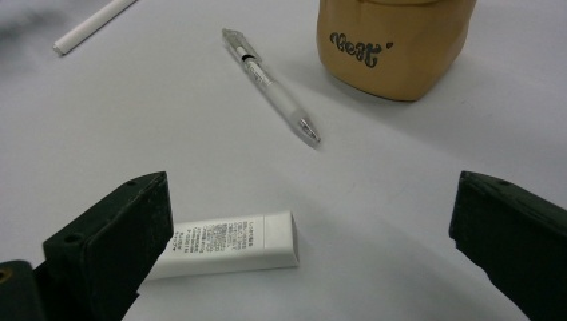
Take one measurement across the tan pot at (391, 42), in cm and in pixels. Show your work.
Real size ≈ 7.7 cm
Edge pixels: (318, 50), (460, 50)
Apparent size = 460 − 318 = 142 px
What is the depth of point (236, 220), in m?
0.126
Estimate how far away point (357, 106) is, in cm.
17.5
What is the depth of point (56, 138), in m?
0.218
